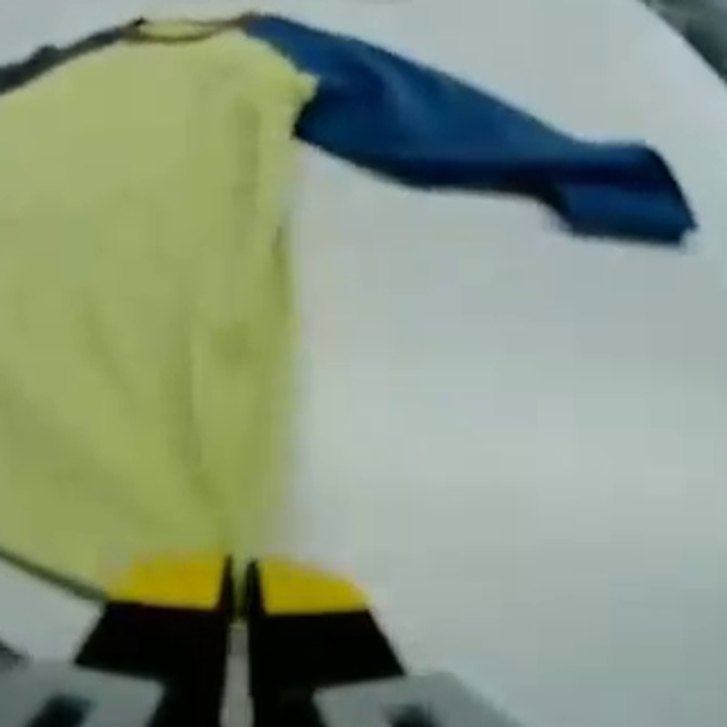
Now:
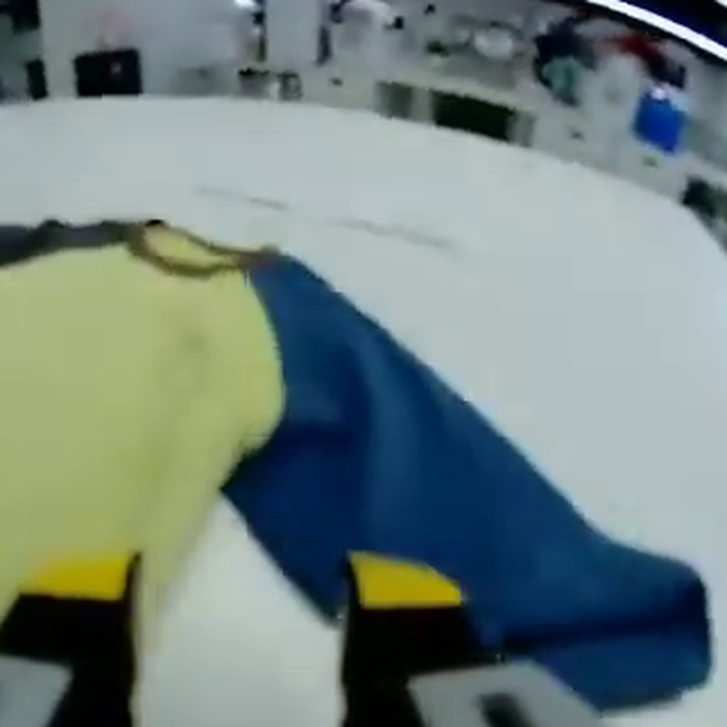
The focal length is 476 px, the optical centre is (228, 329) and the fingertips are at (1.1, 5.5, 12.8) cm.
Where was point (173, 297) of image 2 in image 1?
[190, 54]
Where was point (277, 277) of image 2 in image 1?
[266, 25]
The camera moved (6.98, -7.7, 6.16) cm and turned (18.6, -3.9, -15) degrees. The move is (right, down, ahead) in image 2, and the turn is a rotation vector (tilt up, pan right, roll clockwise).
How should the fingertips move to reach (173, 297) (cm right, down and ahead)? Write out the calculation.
Match in image 1: (190, 54)
Lens distortion: large, but it mostly cancels out here
Corrected for the turn = (190, 54) rotated by (-18.6, 3.9, 15) degrees = (270, 235)
Shift in x = 270 - 173 = 97 px
Pixels from centre = 270 - 228 = 42 px
Depth = (focal length × move right - pixels from centre × move ahead) / shift = (476 × 6.98 - 42 × 6.16) / 97 = (3322.48 - 258.72) / 97 = 3063.76 / 97 = 31.6 cm
Right of the camera = (x - centre x) × depth / focal length = (173 - 228) × 31.6 / 476 = -3.7 cm
Down from the camera = (y - centre y) × depth / focal length = (297 - 329) × 31.6 / 476 = -2.1 cm
From the fingertips = (right, down, depth) - fingertips = (-3.7, -2.1, 31.6) - (1.1, 5.5, 12.8) = (-4.8, -7.6, 18.8) cm
Would the fingertips close on that exact spot? no
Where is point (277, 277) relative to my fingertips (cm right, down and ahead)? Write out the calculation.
Match in image 1: (266, 25)
Lens distortion: too large to triangulate
Depth by eye ≈ 32.7 cm
Right of the camera = (x - centre x) × depth / focal length = (277 - 228) × 32.7 / 476 = 3.4 cm
Down from the camera = (y - centre y) × depth / focal length = (277 - 329) × 32.7 / 476 = -3.6 cm
From the fingertips = (right, down, depth) - fingertips = (3.4, -3.6, 32.7) - (1.1, 5.5, 12.8) = (2.3, -9.1, 19.9) cm
Would the fingertips close on that exact spot? no
